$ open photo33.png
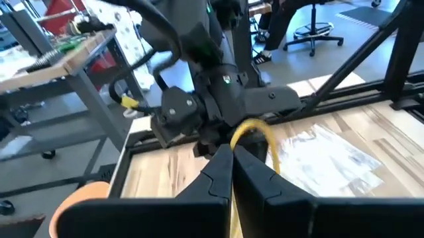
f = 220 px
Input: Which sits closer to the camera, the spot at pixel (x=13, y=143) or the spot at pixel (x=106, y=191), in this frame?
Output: The spot at pixel (x=106, y=191)
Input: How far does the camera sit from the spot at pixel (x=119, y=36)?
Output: 2556 millimeters
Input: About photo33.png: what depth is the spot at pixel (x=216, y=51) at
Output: 215 millimeters
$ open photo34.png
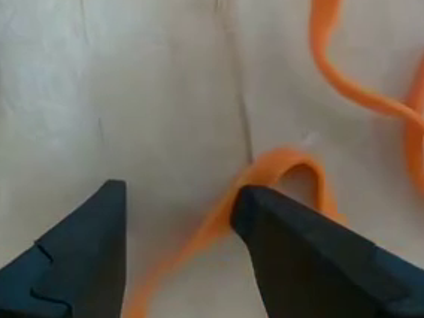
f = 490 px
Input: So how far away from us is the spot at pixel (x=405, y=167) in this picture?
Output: 110 millimeters
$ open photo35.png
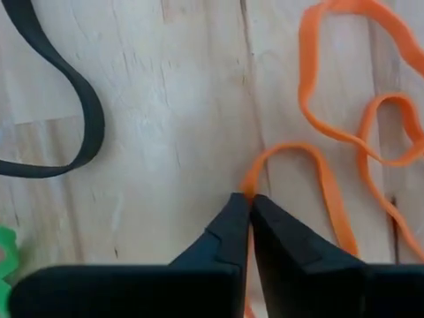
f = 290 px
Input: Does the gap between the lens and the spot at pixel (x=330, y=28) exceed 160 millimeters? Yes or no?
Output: No
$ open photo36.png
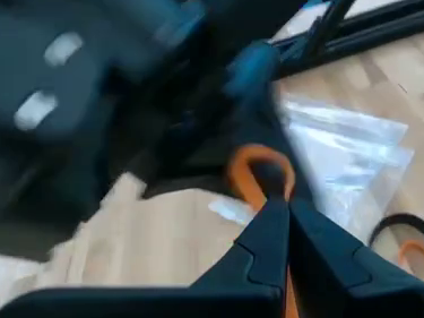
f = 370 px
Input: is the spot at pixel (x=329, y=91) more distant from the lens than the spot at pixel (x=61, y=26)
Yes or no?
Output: Yes
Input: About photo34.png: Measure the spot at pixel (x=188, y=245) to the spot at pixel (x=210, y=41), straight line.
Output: 44 millimeters
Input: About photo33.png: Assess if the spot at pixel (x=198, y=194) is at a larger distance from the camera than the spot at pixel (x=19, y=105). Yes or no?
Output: No
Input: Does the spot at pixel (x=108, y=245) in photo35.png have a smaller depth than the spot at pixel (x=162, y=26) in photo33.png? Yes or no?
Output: Yes
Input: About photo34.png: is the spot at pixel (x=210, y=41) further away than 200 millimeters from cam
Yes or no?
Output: No
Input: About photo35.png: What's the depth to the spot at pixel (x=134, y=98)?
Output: 102 millimeters
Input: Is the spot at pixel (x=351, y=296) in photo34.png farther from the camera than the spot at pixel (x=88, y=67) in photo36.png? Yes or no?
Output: No
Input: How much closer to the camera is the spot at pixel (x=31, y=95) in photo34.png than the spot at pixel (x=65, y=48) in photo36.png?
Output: 22 millimeters
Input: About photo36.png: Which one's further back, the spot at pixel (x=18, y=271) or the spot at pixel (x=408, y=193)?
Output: The spot at pixel (x=18, y=271)
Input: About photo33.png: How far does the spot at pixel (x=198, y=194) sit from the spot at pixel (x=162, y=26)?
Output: 143 millimeters
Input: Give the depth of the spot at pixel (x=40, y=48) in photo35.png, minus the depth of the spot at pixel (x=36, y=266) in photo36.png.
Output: -340 millimeters
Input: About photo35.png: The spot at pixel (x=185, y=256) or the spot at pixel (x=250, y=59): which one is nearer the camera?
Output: The spot at pixel (x=185, y=256)
